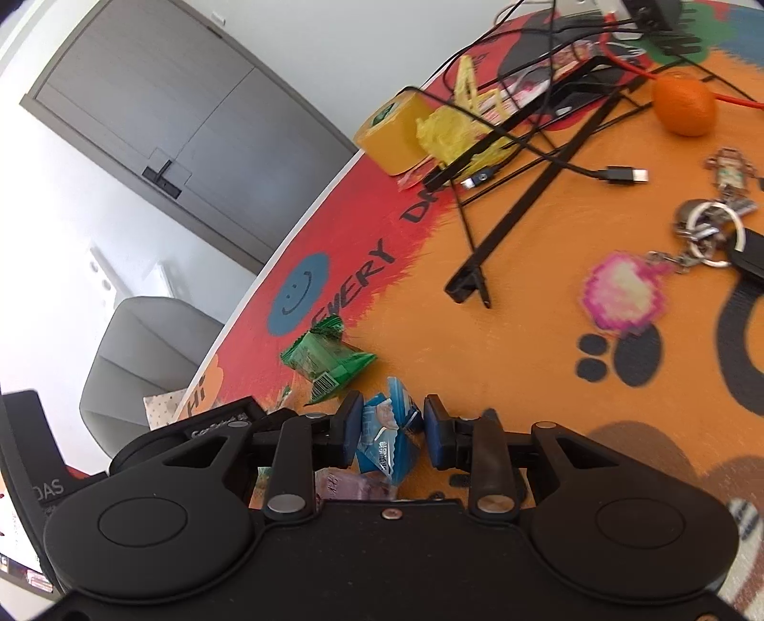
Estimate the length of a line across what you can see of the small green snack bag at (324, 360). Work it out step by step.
Actual span ≈ 4.2 cm
Endpoints: (303, 334), (345, 385)
Apparent span = √((345 - 303)² + (385 - 334)²) = 66 px
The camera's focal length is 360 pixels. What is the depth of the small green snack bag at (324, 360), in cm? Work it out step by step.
Distance = focal length · actual span / apparent span = 360 · 4.2 / 66 = 22.9 cm
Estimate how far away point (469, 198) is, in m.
0.236
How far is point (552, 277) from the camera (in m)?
0.168
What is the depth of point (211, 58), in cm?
123.6
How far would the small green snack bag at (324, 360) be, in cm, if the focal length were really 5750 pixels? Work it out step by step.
Distance = focal length · actual span / apparent span = 5750 · 4.2 / 66 = 365.9 cm
